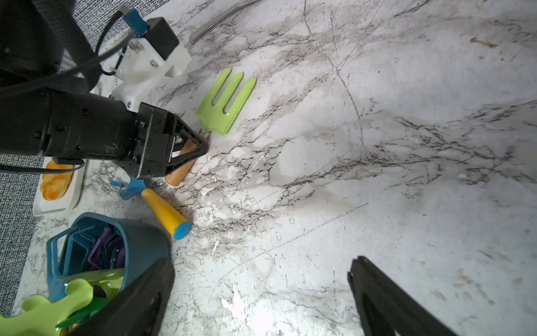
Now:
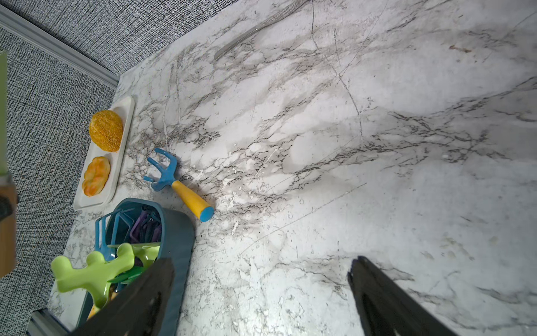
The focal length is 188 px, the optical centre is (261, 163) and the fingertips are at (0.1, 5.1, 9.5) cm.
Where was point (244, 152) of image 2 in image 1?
[225, 157]
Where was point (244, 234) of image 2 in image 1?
[226, 255]
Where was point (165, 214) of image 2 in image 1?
[130, 234]
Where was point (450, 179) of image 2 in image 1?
[468, 204]
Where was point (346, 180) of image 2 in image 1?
[344, 198]
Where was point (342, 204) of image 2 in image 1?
[339, 227]
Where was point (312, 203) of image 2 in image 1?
[304, 224]
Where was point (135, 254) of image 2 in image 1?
[94, 284]
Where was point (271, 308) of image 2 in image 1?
out of view
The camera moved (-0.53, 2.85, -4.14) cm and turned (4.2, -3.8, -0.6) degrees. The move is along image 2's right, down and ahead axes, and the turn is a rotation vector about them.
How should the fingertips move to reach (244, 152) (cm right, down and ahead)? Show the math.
In image 1: (225, 157)
Lens distortion: small
Corrected for the turn = (225, 157) rotated by (-4.2, 3.8, 0.6) degrees = (238, 170)
Disparity in y = 170 - 152 = 18 px
Pixels from centre = 170 - 163 = 7 px
Depth = (focal length × move down - pixels from centre × move ahead) / disparity = (188 × 2.85 - 7 × (-4.14)) / 18 = (535.8 - (-28.98)) / 18 = 564.78 / 18 = 31.4 cm
Right of the camera = (x - centre x) × depth / focal length = (244 - 261) × 31.4 / 188 = -2.8 cm
Down from the camera = (y - centre y) × depth / focal length = (152 - 163) × 31.4 / 188 = -1.8 cm
Offset = (right, down, depth) - fingertips = (-2.8, -1.8, 31.4) - (0.1, 5.1, 9.5) = (-2.9, -6.9, 21.9) cm
Between the fingers? no
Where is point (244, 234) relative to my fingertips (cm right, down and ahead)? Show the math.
In image 1: (226, 255)
Lens distortion: small
Corrected for the turn = (226, 255) rotated by (-4.2, 3.8, 0.6) degrees = (237, 271)
Disparity in y = 271 - 234 = 37 px
Pixels from centre = 271 - 163 = 108 px
Depth = (focal length × move down - pixels from centre × move ahead) / disparity = (188 × 2.85 - 108 × (-4.14)) / 37 = (535.8 - (-447.12)) / 37 = 982.92 / 37 = 26.6 cm
Right of the camera ≈ -2.3 cm
Down from the camera ≈ 9.4 cm
Offset = (right, down, depth) - fingertips = (-2.3, 9.4, 26.6) - (0.1, 5.1, 9.5) = (-2.4, 4.3, 17.1) cm
Between the fingers? no
